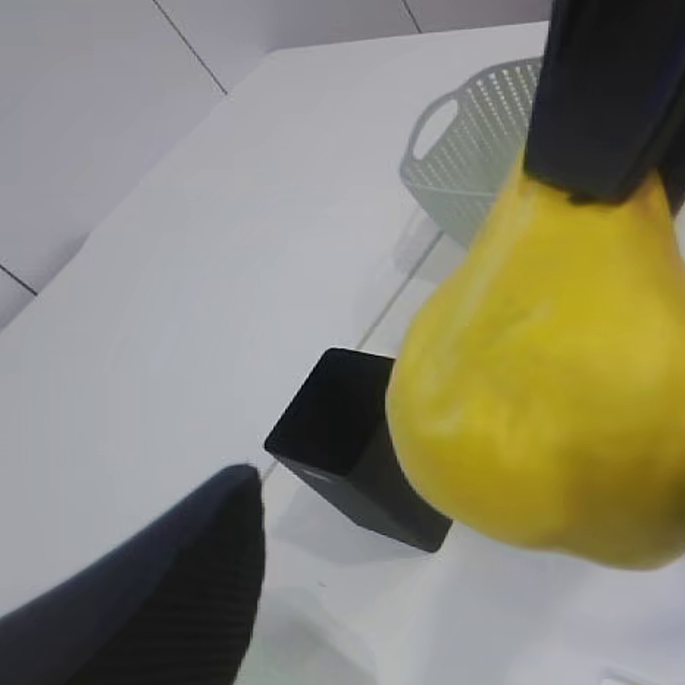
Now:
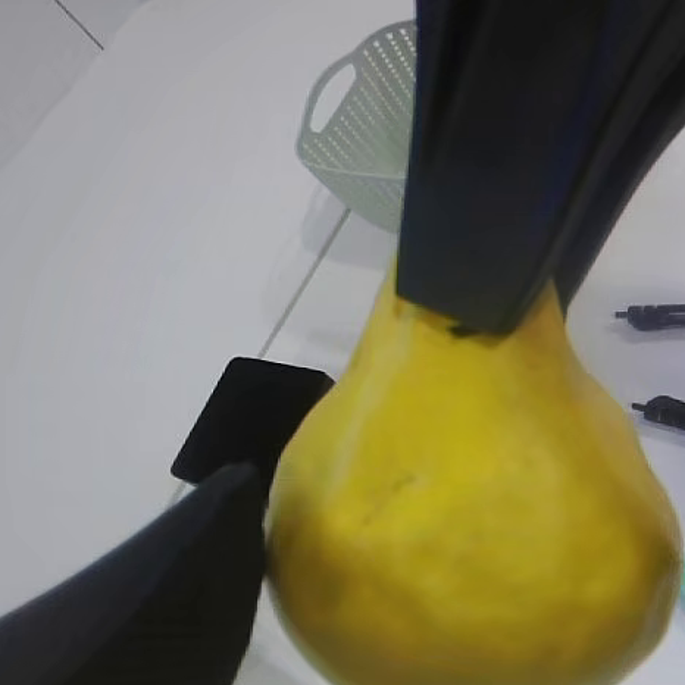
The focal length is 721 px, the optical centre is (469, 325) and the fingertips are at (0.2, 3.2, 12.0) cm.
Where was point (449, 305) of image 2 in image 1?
[572, 171]
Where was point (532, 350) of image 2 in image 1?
[643, 220]
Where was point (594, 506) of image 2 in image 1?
out of view
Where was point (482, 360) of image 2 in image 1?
[597, 223]
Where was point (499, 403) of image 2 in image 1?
[610, 257]
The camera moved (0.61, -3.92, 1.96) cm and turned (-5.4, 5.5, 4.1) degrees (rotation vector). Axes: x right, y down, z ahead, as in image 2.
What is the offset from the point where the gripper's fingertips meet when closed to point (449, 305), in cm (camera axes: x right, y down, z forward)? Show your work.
Same point in image 1: (572, 171)
Lens distortion: small
Without the rotation = (572, 171) rotated by (5.4, -5.5, -4.1) degrees = (490, 95)
Parallax in y = 95 - 305 = -210 px
Pixels from centre = 95 - 325 = -230 px
Depth = (focal length * move down - pixels from centre * move ahead) / parallax = (721 * (-3.92) - (-230) * 1.96) / (-210) = (-2826.32 - (-450.8)) / (-210) = -2375.52 / (-210) = 11.3 cm
Right of the camera = (x - centre x) * depth / focal length = (449 - 469) * 11.3 / 721 = -0.3 cm
Down from the camera = (y - centre y) * depth / focal length = (305 - 325) * 11.3 / 721 = -0.3 cm
Offset = (right, down, depth) - fingertips = (-0.3, -0.3, 11.3) - (0.2, 3.2, 12.0) = (-0.5, -3.5, -0.7) cm
Between the fingers? no
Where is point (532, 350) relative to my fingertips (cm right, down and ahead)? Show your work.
Same point in image 1: (643, 220)
Lens distortion: small
Without the rotation = (643, 220) rotated by (5.4, -5.5, -4.1) degrees = (563, 142)
Parallax in y = 142 - 350 = -208 px
Pixels from centre = 142 - 325 = -183 px
Depth = (focal length * move down - pixels from centre * move ahead) / parallax = (721 * (-3.92) - (-183) * 1.96) / (-208) = (-2826.32 - (-358.68)) / (-208) = -2467.64 / (-208) = 11.9 cm
Right of the camera = (x - centre x) * depth / focal length = (532 - 469) * 11.9 / 721 = 1.0 cm
Down from the camera = (y - centre y) * depth / focal length = (350 - 325) * 11.9 / 721 = 0.4 cm
Offset = (right, down, depth) - fingertips = (1.0, 0.4, 11.9) - (0.2, 3.2, 12.0) = (0.8, -2.8, -0.1) cm
Between the fingers? no
